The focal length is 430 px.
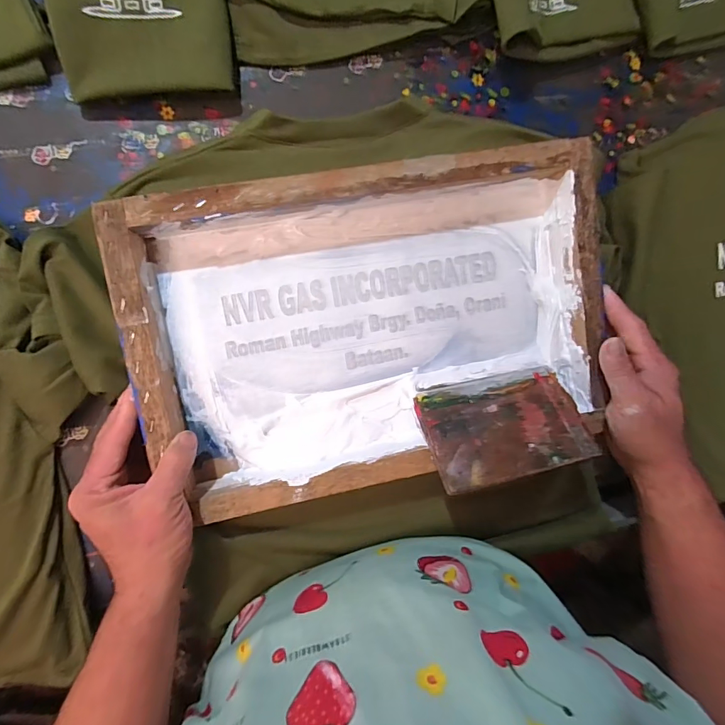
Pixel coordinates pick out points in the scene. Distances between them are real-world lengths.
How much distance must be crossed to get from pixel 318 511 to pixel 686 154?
53.8 cm

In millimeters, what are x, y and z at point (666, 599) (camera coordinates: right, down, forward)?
(263, 207, 390)

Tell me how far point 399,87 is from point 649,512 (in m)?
0.463

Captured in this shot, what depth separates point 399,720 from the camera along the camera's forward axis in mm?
254

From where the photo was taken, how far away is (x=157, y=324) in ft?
1.192

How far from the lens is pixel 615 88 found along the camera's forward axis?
47.1cm

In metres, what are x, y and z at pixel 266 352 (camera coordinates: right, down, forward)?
(-0.091, -0.009, 0.396)

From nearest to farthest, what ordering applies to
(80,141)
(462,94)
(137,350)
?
(137,350), (80,141), (462,94)

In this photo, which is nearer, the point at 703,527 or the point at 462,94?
the point at 703,527

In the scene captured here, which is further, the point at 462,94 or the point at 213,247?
the point at 462,94

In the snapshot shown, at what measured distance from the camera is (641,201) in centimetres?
43.0

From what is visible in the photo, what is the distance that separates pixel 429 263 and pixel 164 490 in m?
0.308

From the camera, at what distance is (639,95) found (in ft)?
1.563

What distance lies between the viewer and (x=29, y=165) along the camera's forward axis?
363 mm

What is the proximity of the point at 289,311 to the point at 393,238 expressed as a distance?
0.122 m

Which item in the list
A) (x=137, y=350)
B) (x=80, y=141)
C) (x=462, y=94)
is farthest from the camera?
(x=462, y=94)

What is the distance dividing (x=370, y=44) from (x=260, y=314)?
273mm

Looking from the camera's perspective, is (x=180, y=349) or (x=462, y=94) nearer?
(x=180, y=349)

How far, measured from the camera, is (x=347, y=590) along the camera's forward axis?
352mm

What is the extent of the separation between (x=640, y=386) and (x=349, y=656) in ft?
1.066

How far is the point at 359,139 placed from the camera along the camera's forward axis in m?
0.397

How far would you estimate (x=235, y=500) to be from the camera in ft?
1.195

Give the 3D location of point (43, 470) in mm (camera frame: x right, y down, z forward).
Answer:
(-290, 98, 371)
